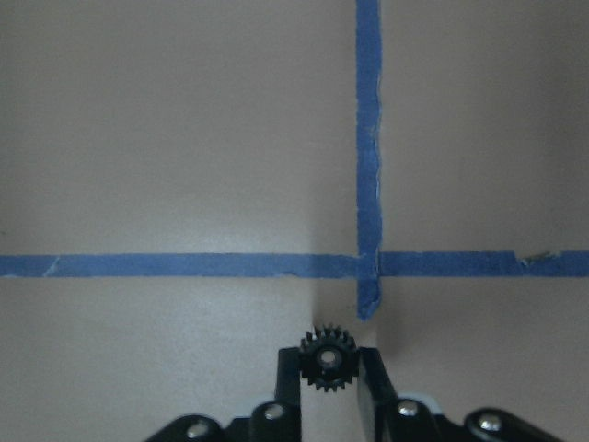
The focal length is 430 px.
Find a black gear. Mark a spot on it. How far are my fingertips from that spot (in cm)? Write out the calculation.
Where the fingertips would meet: at (328, 378), depth ≈ 16.0 cm
Black gear: at (328, 350), depth ≈ 15.3 cm
Forward = object depth - fingertip depth = 15.3 - 16.0 = -0.7 cm
Right of the fingertips ≈ -0.1 cm
Down from the fingertips ≈ -1.3 cm
Distance = √(forward² + right² + down²) = √((-0.7)² + (-0.1)² + (-1.3)²) = 1.5 cm
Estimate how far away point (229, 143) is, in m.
0.175
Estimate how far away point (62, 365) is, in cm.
19.1
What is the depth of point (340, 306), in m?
0.172
